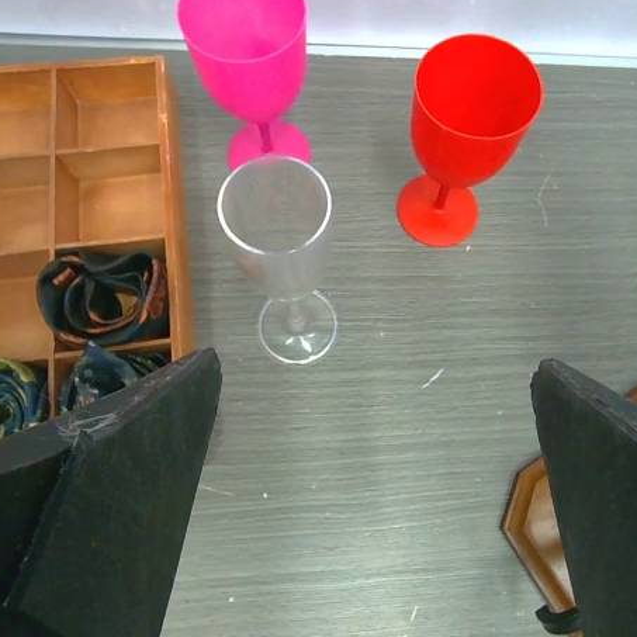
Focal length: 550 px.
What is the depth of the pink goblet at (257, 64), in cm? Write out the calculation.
True span ≈ 7.2 cm
Edge pixels: (196, 66), (305, 63)
Apparent span = sqrt((305 - 196)^2 + (66 - 63)^2) = 109 px
Depth = focal length * true span / apparent span = 550 * 7.2 / 109 = 36.3 cm
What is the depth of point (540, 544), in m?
0.42
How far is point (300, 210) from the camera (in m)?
0.30
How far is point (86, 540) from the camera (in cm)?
8.2
